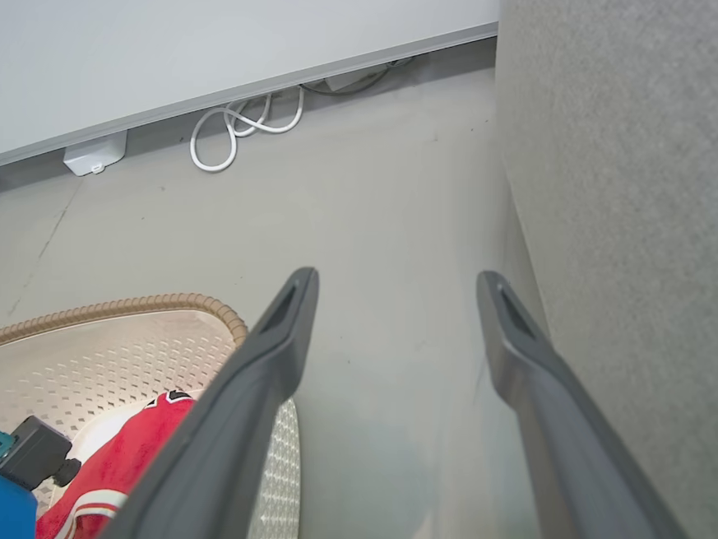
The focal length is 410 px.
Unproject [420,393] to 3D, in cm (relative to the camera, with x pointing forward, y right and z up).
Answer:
(37.8, 5.8, -11.7)

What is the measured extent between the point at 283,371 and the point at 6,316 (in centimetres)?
68.3

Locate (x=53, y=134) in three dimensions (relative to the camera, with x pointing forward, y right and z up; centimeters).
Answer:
(65.2, -47.4, 21.0)

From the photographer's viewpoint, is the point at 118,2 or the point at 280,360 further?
the point at 118,2

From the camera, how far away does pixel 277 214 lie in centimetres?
55.4

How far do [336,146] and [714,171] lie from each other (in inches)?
21.45

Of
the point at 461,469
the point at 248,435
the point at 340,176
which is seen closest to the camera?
the point at 248,435

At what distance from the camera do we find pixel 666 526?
48 mm

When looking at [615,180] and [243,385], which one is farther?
[615,180]

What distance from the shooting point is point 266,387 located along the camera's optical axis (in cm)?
7.8

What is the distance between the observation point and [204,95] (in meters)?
0.611

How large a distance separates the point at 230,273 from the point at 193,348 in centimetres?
17.6

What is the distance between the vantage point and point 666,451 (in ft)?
0.381

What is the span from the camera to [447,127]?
561 millimetres

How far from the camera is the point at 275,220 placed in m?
0.548

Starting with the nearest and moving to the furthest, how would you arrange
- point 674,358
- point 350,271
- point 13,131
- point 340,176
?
point 674,358 < point 350,271 < point 340,176 < point 13,131

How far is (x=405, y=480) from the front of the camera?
343 mm

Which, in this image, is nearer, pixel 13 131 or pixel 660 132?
pixel 660 132

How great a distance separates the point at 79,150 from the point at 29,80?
0.140m

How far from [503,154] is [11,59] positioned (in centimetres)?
65.2

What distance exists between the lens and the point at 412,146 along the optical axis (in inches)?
22.02

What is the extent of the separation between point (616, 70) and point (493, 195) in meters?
0.352

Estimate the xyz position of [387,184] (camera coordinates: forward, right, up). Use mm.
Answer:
(531, 38, 113)
